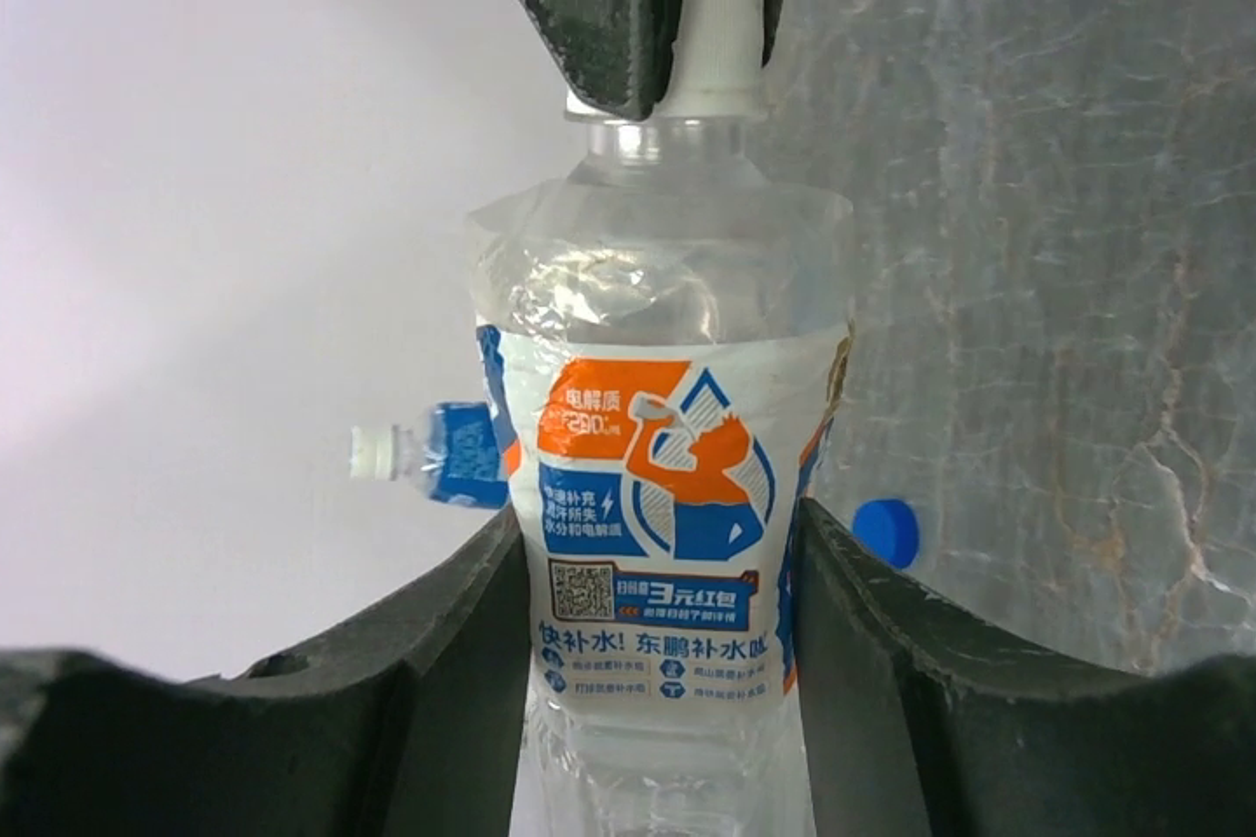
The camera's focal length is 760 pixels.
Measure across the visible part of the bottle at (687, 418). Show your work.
Real span ≈ 5.3 cm
Edge pixels: (495, 421), (828, 417)
Apparent span = √((828 - 495)² + (421 - 417)²) = 333 px
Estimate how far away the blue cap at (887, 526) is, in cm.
30.6
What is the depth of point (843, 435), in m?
0.355
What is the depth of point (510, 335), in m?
0.113
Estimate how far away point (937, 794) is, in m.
0.062
